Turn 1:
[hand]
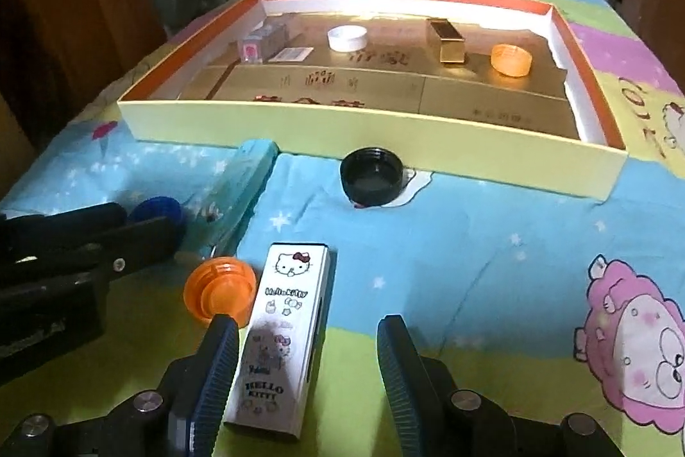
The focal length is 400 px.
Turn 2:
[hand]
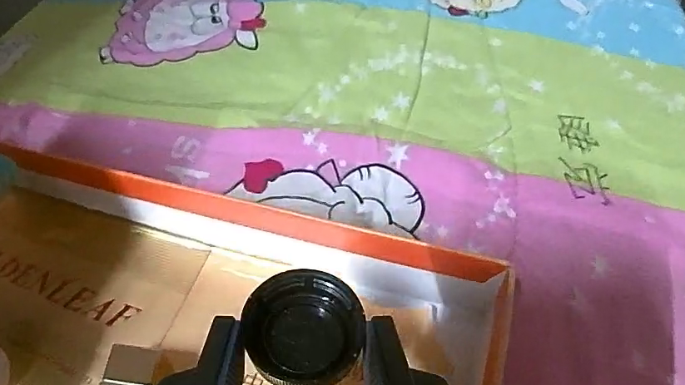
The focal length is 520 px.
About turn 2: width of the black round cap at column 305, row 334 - 0.029 m.
